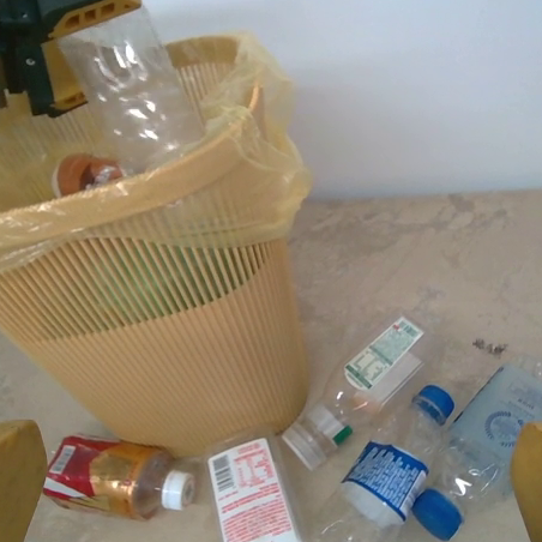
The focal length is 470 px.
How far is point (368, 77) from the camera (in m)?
0.592
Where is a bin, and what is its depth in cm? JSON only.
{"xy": [145, 285], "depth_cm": 28.4}
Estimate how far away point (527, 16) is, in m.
0.504
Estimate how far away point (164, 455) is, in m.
0.419
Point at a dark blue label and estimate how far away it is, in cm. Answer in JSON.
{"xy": [387, 471], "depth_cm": 33.9}
